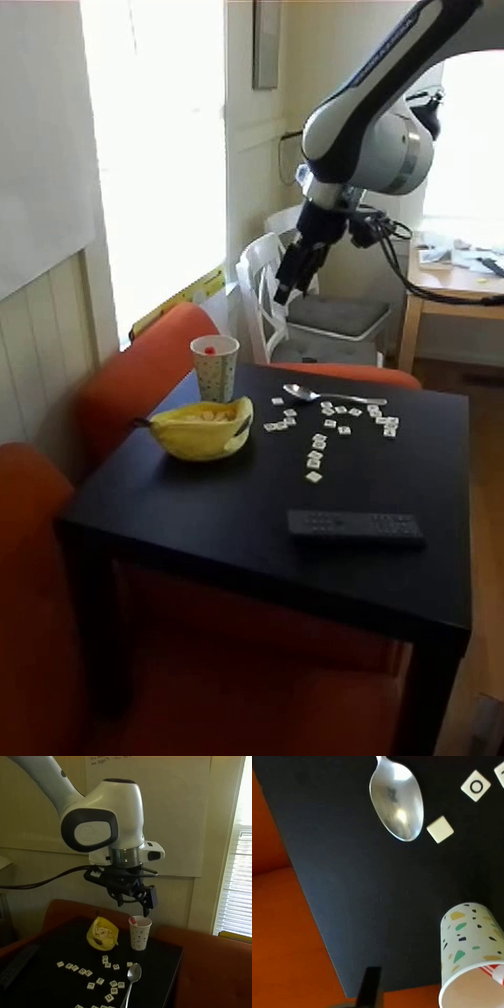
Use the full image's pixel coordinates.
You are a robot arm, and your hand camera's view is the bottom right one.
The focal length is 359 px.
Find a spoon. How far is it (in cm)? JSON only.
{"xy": [397, 803], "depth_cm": 30.4}
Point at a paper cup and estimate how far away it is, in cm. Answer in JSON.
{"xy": [471, 944], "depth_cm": 31.2}
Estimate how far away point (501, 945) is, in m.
0.309
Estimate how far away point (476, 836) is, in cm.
33.9
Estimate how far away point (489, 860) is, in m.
0.356
